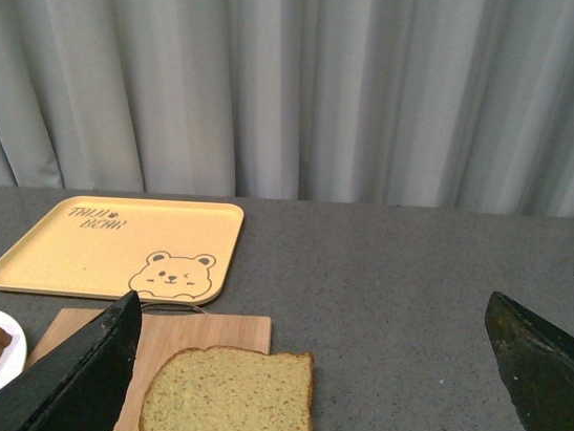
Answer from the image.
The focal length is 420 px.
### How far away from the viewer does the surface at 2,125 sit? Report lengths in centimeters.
~66.5 centimetres

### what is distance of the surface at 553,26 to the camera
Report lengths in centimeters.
~56.8 centimetres

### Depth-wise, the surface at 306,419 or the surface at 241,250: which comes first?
The surface at 306,419

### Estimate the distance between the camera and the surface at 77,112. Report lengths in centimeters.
~64.3 centimetres

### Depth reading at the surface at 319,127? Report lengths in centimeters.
~68.0 centimetres

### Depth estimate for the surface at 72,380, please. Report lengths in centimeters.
~7.0 centimetres

